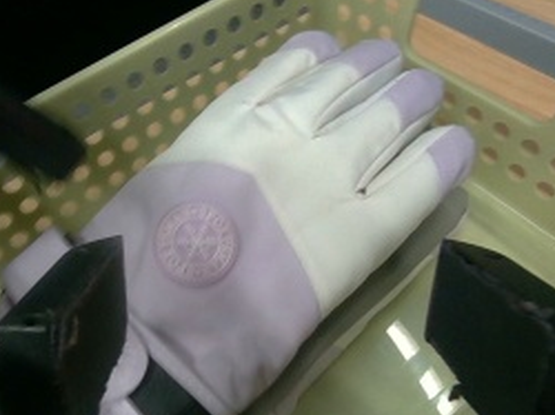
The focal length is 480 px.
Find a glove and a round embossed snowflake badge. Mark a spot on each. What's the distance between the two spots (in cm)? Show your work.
Glove: at (294, 185), depth ≈ 17.4 cm
Round embossed snowflake badge: at (196, 234), depth ≈ 16.7 cm
Difference in the image plane ≈ 3.9 cm
Depth difference = 17.4 - 16.7 = 0.7 cm
Straight-line distance = √(difference in the image plane² + depth difference²) = √(3.9² + 0.7²) = 4.0 cm
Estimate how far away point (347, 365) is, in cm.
20.7
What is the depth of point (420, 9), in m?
0.229
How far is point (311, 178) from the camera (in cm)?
17.5
